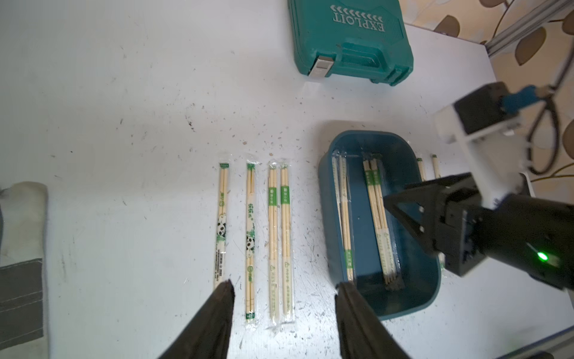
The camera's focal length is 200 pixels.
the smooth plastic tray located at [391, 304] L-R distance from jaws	0.146 meters to the right
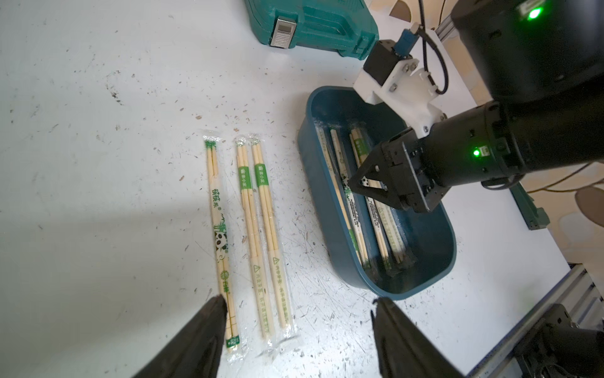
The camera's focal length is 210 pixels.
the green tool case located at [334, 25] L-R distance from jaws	0.062 meters to the right
